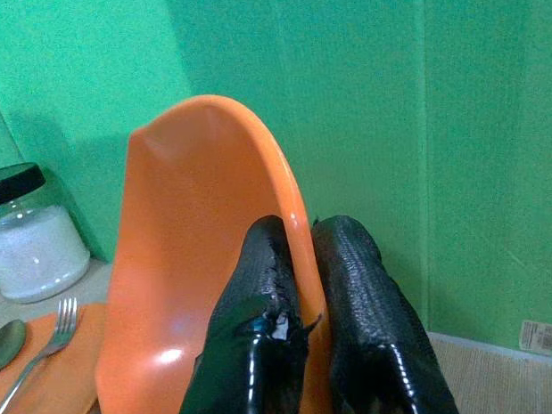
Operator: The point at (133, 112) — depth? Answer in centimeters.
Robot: It's roughly 33.3 cm from the lens.
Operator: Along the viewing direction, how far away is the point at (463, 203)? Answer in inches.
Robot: Estimated at 8.3 in.
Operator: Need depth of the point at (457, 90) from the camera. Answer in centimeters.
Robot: 18.6 cm, roughly.
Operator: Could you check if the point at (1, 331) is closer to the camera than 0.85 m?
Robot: Yes
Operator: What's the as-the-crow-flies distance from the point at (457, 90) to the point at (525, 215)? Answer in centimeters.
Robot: Close to 7.9 cm.
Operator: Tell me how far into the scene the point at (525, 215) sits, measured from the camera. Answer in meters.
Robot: Roughly 0.196 m from the viewpoint.
